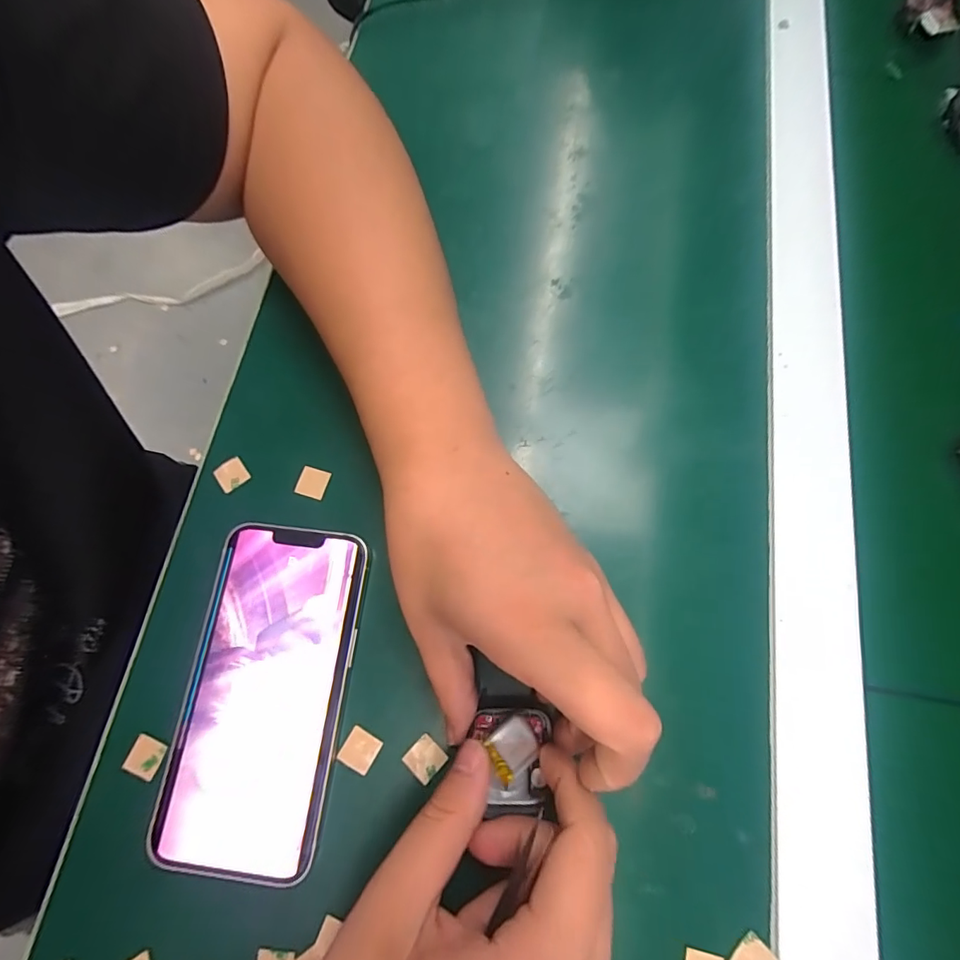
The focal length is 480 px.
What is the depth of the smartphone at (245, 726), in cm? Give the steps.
Edge pixels: (293, 529), (224, 878)
Actual size across the view ≈ 16.3 cm
Apparent size = √((293 - 224)² + (878 - 529)²) = 356 px
Distance = focal length × actual size / apparent size = 480 × 16.3 / 356 = 22.0 cm
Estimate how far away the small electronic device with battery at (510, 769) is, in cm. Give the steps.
Edge pixels: (511, 708), (511, 814)
Actual size across the view ≈ 4.4 cm
Apparent size = 814 - 708 = 106 px
Distance = focal length × actual size / apparent size = 480 × 4.4 / 106 = 19.9 cm
